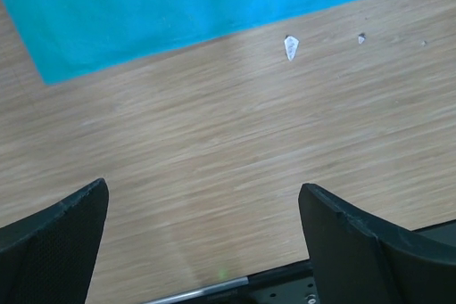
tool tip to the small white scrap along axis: 4.4 inches
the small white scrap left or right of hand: Right
